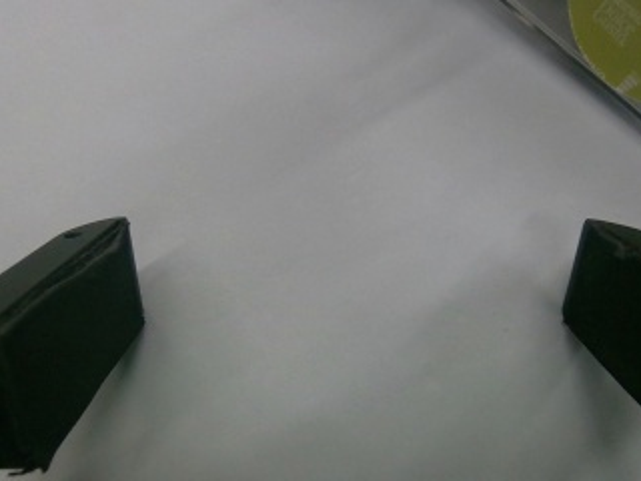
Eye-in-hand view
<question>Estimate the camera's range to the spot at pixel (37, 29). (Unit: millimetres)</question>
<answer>Around 130 mm</answer>
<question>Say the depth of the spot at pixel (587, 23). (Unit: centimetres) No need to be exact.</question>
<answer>Around 11 cm</answer>
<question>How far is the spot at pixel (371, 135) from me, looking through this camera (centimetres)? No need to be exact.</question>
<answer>Around 11 cm</answer>
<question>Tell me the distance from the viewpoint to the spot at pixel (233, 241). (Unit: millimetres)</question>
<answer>Around 104 mm</answer>
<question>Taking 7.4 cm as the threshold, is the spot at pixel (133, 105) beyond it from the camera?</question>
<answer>Yes</answer>
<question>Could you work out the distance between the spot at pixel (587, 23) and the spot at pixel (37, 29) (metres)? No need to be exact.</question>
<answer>Around 0.15 m</answer>
